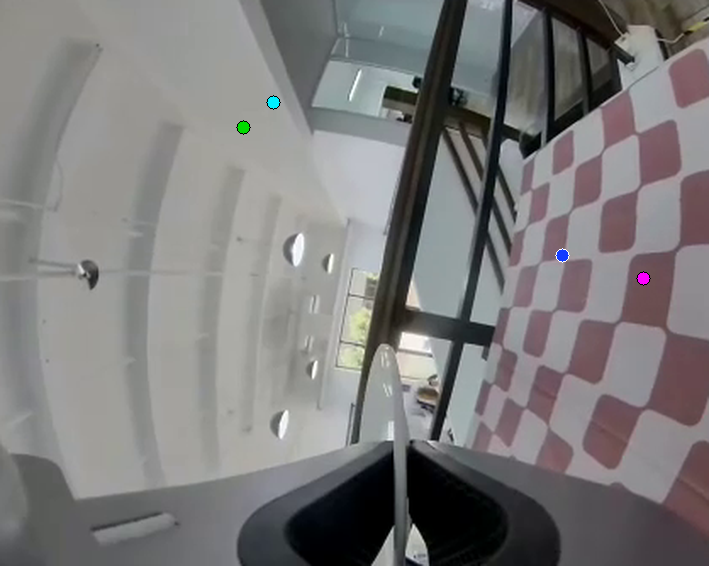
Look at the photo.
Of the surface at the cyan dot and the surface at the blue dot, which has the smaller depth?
surface at the blue dot
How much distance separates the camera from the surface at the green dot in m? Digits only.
2.74
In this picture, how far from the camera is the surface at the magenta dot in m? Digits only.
0.18
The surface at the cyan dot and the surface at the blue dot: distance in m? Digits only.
2.79
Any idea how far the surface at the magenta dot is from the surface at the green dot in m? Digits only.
3.50
